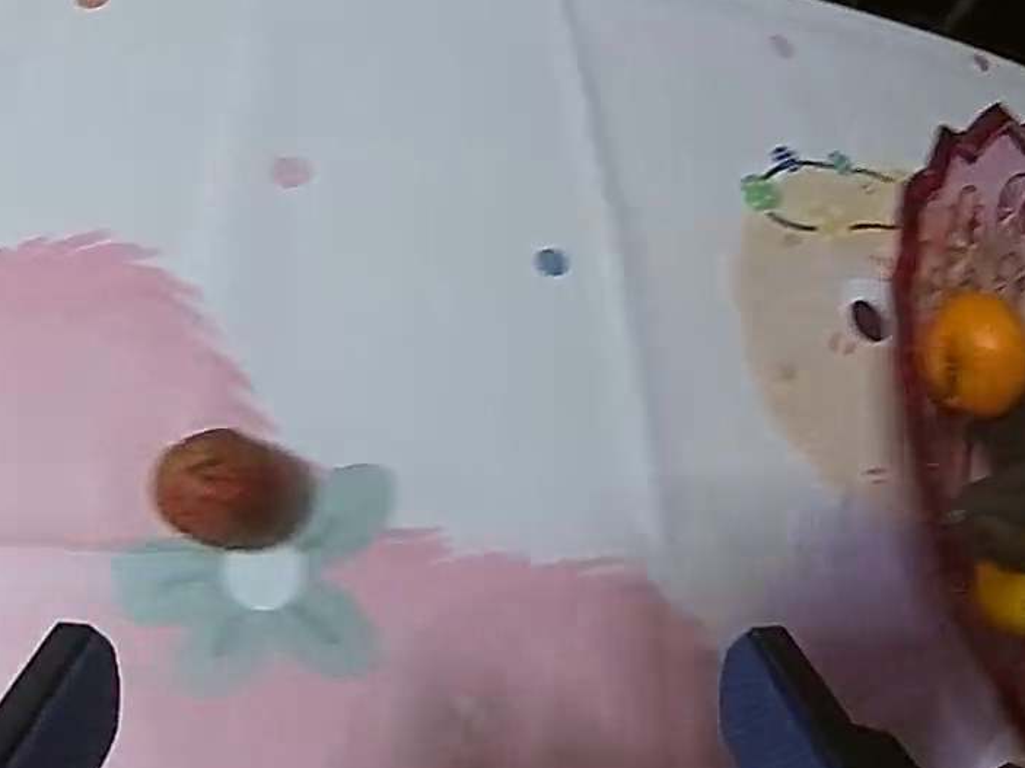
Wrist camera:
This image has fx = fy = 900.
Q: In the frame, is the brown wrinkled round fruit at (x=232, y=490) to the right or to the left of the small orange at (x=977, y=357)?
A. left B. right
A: A. left
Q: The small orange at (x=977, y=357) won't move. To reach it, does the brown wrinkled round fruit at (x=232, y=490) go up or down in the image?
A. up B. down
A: A. up
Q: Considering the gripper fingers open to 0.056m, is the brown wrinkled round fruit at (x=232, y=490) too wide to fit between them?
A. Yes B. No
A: B. No
